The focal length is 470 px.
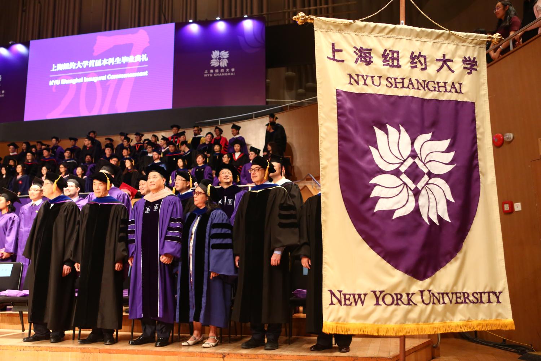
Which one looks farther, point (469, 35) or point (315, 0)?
point (315, 0)

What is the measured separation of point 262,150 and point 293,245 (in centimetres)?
823

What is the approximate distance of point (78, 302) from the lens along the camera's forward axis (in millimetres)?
4723

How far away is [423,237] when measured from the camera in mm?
2418

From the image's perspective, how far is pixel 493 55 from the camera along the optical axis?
6.11 m

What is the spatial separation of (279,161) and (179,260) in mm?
1499

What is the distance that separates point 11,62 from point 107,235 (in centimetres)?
1262

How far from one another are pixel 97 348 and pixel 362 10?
1235 cm

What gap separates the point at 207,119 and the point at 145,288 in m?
9.12

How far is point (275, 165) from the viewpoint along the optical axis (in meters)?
4.91

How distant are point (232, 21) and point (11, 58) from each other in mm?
7397

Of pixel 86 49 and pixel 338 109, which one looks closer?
pixel 338 109

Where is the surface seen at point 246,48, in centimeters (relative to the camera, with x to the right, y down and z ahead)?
(-67, -368, 1305)

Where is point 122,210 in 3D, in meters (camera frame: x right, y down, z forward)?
(-1.61, 0.32, 5.08)

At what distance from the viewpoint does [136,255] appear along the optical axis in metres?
4.76

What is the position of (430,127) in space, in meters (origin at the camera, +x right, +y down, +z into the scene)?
(0.88, -0.29, 2.55)

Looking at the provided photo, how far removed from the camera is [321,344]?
3.98 metres

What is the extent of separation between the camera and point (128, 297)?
4.76 m

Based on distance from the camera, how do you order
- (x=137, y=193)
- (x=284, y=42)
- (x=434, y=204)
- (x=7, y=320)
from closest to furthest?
(x=434, y=204) < (x=7, y=320) < (x=137, y=193) < (x=284, y=42)

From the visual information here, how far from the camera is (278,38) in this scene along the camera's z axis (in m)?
13.7

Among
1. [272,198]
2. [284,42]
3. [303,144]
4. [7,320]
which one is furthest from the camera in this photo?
[284,42]

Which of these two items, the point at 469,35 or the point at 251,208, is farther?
the point at 251,208

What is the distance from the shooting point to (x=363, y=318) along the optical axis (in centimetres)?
232
